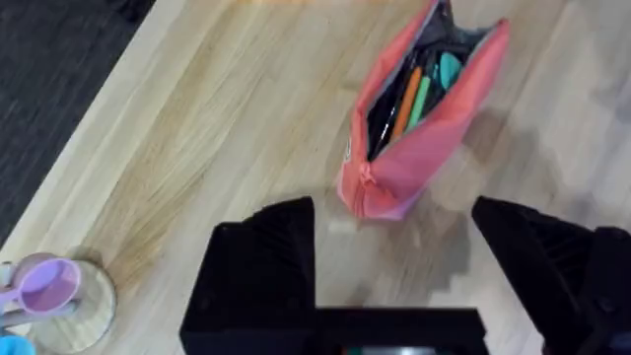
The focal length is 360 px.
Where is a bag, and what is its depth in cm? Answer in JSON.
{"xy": [382, 181], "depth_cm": 31.5}
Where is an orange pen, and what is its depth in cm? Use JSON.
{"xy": [415, 79], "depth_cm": 36.0}
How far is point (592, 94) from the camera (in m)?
0.39
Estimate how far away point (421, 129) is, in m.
0.31
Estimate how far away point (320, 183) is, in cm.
40.4
